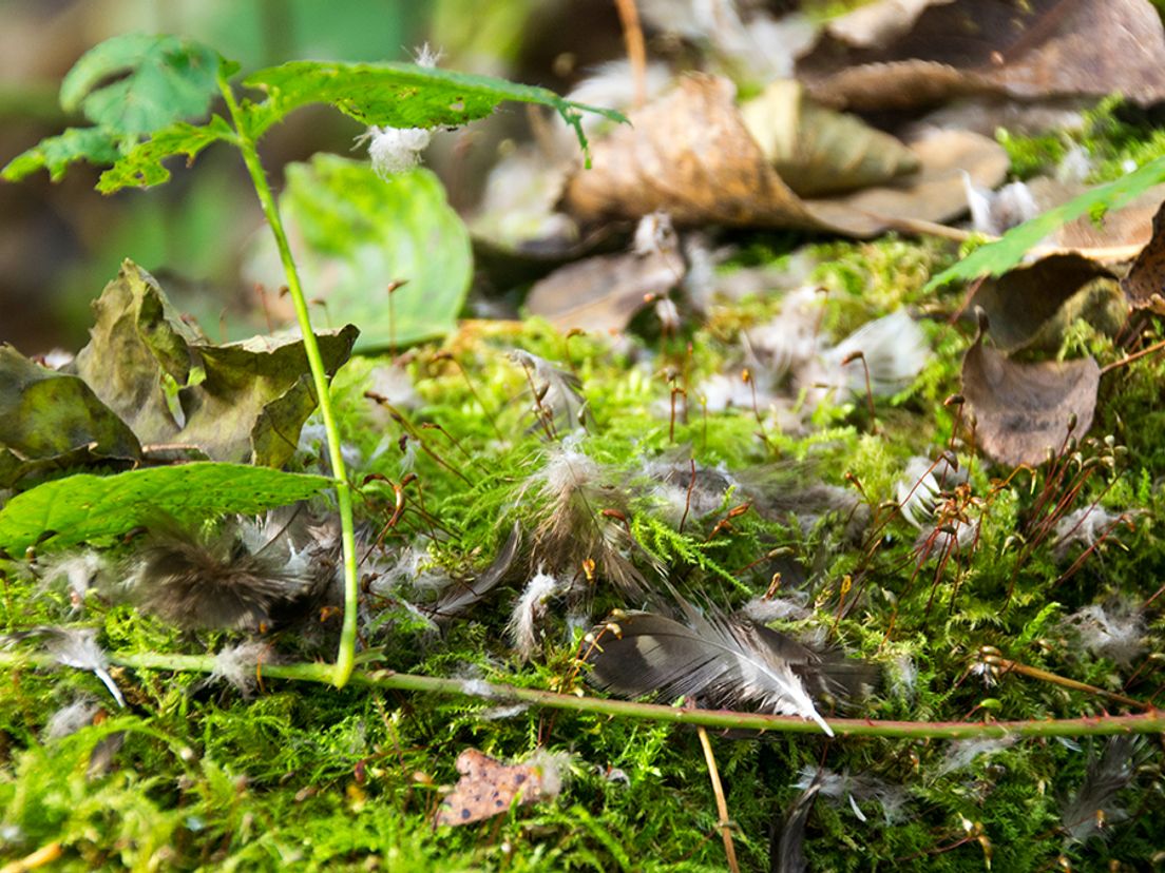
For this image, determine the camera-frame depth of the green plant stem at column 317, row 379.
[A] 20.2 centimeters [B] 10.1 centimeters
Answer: [A]
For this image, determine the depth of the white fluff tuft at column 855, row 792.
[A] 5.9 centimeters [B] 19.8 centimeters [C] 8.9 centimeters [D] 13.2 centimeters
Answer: [B]
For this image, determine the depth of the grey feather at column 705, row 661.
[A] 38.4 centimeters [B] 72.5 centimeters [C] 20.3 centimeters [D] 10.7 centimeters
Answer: [C]
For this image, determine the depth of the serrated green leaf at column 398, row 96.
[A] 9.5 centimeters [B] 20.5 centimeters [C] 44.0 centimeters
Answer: [B]
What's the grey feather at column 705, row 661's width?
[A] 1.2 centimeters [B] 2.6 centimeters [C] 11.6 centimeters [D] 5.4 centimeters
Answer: [A]
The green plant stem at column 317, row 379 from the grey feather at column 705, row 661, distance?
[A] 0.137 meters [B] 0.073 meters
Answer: [B]
